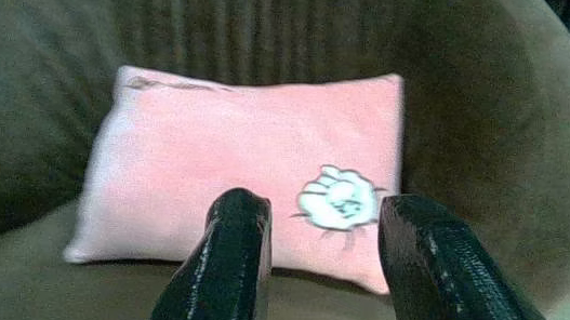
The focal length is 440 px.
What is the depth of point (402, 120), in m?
0.55
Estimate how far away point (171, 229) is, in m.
0.49
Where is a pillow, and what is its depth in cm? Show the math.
Pixel: (226, 157)
Endpoints: (92, 154), (398, 186)
Span in pixels = √((398 - 92)² + (186 - 154)²) = 308 px
Physical span ≈ 36.6 cm
Distance from the camera = focal length · physical span / span in pixels = 440 · 36.6 / 308 = 52.3 cm
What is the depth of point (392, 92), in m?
0.54
